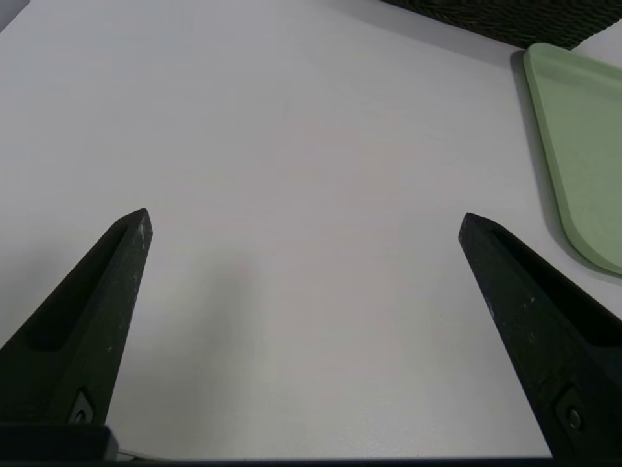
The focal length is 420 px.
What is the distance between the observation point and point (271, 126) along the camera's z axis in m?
0.30

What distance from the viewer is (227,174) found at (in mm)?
263

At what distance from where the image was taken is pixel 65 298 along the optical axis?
0.268 ft

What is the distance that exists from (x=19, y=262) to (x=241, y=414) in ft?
0.44

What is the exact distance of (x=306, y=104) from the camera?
1.044 ft

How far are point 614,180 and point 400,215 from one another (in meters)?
0.21

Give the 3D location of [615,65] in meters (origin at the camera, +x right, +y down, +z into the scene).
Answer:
(0.338, -0.187, 0.492)

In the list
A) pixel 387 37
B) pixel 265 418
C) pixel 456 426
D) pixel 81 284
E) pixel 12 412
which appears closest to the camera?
pixel 12 412

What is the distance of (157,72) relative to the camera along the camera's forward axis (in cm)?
29.5

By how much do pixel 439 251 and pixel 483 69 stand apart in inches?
9.15

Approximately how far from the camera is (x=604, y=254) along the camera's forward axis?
1.024ft

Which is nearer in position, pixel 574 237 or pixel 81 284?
pixel 81 284

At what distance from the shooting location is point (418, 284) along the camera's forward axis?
0.26 m

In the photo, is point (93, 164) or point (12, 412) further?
point (93, 164)

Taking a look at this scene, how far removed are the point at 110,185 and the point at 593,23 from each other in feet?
1.52

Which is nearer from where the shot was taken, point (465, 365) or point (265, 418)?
point (265, 418)

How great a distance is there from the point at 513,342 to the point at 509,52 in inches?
17.01

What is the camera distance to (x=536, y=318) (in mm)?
94

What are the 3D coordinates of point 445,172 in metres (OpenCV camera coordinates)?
(0.099, -0.045, 0.319)

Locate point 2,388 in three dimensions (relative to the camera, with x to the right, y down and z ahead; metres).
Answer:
(-0.049, 0.025, 0.062)

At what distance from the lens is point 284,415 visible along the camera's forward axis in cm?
19.8

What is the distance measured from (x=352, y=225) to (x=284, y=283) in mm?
63

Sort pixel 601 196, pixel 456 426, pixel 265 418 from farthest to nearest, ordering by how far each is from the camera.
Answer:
pixel 601 196
pixel 456 426
pixel 265 418
